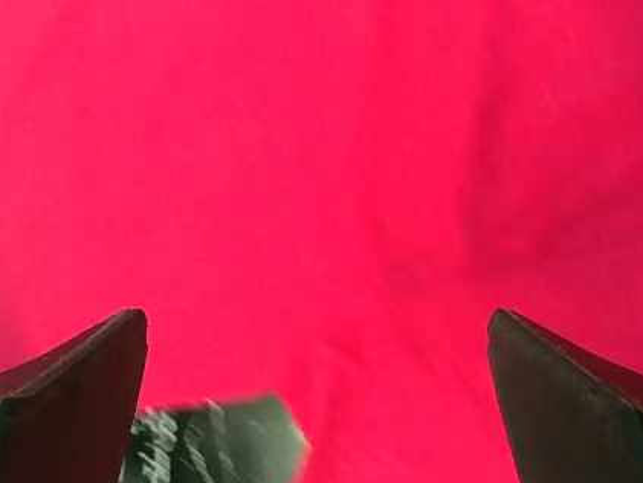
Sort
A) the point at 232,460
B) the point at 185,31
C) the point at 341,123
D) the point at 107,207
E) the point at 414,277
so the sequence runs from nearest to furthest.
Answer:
1. the point at 414,277
2. the point at 341,123
3. the point at 232,460
4. the point at 185,31
5. the point at 107,207

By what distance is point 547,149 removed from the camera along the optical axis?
0.233 metres

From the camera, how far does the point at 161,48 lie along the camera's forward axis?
1.210 ft

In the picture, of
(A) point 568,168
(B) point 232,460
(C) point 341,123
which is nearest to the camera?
(A) point 568,168

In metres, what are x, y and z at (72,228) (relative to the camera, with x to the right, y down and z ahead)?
(-0.173, -0.009, 0.416)

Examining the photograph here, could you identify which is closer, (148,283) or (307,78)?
(307,78)

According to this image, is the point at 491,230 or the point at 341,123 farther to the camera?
the point at 341,123

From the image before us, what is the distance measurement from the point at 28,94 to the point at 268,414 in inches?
12.35

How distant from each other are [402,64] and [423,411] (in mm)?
155

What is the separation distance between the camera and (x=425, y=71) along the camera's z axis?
0.868ft

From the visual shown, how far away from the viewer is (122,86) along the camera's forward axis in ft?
1.274

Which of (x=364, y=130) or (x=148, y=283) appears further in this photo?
(x=148, y=283)

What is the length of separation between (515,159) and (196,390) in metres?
0.216

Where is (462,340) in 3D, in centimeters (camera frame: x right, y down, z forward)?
(5.9, 4.1, 24.9)

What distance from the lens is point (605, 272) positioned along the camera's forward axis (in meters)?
0.218

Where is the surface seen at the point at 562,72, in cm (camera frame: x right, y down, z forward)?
(9.3, -6.5, 23.1)

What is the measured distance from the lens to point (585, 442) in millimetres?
96

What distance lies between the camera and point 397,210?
0.270m

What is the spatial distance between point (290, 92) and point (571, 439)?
242mm

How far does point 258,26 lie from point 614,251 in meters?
0.213

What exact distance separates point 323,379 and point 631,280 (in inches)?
5.70

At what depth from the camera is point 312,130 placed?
300mm

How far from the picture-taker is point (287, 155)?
30.9 cm
